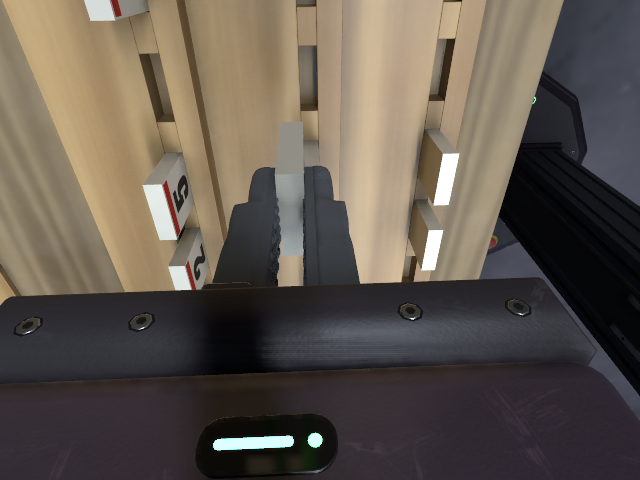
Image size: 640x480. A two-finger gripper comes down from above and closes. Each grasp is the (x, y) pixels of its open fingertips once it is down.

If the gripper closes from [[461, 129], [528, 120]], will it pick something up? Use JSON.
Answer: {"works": false, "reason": "misses"}

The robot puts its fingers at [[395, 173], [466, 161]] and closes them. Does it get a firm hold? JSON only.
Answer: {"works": true}

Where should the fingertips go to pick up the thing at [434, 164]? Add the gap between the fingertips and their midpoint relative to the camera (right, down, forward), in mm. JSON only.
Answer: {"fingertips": [[398, 182], [465, 133]], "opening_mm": 54, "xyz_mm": [77, -56, 265]}

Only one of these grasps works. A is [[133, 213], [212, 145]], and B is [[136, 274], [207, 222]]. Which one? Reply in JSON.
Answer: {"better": "A", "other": "slips"}

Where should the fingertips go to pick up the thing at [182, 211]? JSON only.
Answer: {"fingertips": [[158, 143], [194, 226]]}

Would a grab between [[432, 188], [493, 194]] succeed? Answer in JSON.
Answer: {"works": false, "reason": "slips"}

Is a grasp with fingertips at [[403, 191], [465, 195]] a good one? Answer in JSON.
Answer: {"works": false, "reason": "blocked"}

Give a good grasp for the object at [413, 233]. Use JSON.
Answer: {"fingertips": [[399, 228], [443, 227]]}

